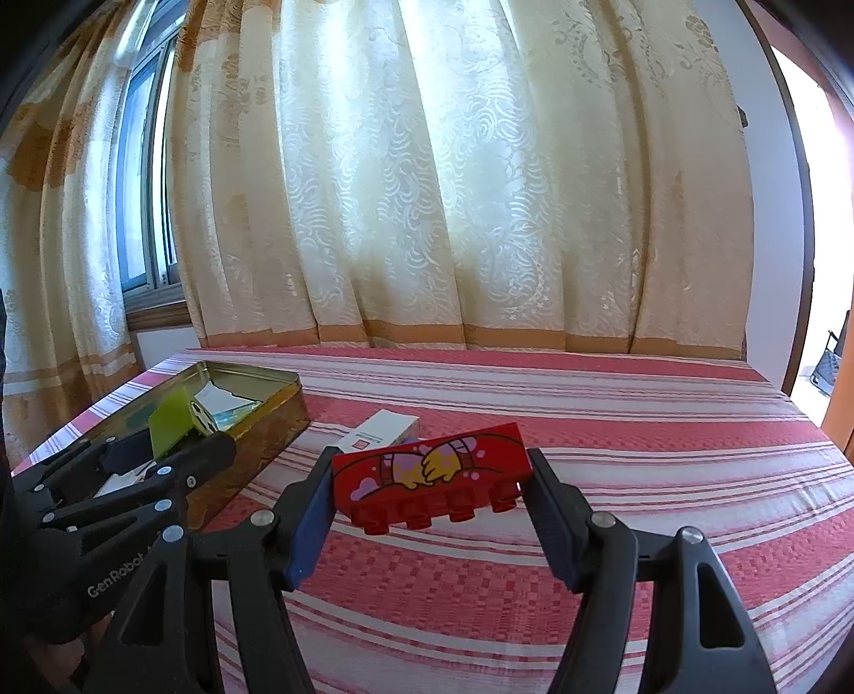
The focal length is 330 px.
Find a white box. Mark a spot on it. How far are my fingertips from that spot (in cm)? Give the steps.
Where the fingertips would meet: pixel (433, 458), depth ≈ 12.9 cm
White box: pixel (384, 430), depth ≈ 26.6 cm
Ahead = object depth - fingertip depth = 26.6 - 12.9 = 13.7 cm
Right of the fingertips ≈ -4.0 cm
Down from the fingertips ≈ 1.4 cm
Straight-line distance = sqrt(ahead^2 + right^2 + down^2) = sqrt(13.7^2 + (-4.0)^2 + 1.4^2) = 14.3 cm
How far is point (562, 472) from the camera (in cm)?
23.5
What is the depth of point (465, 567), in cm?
16.7
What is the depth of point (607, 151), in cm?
31.8
